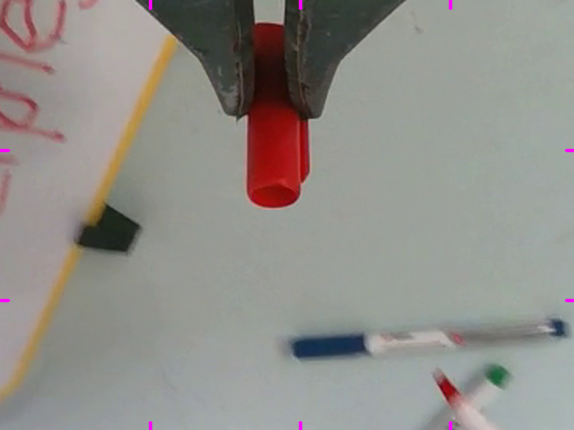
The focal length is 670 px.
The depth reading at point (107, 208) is thirty-seven centimetres.
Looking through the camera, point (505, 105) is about thirty-two centimetres away.
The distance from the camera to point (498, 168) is thirty-three centimetres.
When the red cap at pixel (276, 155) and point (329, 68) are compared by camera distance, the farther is the red cap at pixel (276, 155).
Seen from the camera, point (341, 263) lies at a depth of thirty-six centimetres.
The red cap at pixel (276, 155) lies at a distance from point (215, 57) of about three centimetres.
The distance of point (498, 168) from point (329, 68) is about twenty-four centimetres.
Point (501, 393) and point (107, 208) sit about twenty-four centimetres from each other.
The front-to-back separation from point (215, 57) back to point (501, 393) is twenty-seven centimetres.
